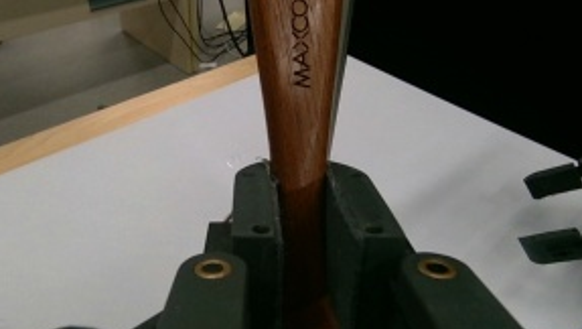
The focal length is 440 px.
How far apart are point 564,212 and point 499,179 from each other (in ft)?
0.203

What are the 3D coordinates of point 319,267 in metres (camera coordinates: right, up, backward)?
(0.006, -0.023, -0.098)

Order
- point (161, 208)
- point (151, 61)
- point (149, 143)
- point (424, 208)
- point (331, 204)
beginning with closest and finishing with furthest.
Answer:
point (331, 204) → point (161, 208) → point (424, 208) → point (149, 143) → point (151, 61)

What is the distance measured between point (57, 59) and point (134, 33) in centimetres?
36.2

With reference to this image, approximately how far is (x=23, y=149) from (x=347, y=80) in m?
0.406

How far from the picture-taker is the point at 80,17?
1.356m

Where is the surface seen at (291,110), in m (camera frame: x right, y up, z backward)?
(0.000, 0.011, -0.093)

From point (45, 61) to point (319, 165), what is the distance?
1.994 meters

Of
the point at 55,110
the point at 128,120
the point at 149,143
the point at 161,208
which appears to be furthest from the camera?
the point at 55,110

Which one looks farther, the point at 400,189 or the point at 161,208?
the point at 400,189

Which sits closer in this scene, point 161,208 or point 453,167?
point 161,208

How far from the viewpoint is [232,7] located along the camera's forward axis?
2.135 meters

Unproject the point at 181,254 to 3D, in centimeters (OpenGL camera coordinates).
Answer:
(-9.0, -7.4, -35.2)

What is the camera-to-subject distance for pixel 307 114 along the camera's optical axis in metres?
0.094

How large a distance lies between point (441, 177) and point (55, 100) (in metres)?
1.506

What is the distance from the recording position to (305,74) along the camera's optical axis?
9.2 cm

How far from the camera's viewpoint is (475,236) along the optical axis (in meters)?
0.400

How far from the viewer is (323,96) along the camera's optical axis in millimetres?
95

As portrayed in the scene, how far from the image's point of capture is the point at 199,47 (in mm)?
1759

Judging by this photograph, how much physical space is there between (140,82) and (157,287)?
1.512 metres

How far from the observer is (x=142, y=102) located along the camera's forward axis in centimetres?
54.1

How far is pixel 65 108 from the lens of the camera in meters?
1.511

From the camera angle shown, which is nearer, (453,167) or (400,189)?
(400,189)
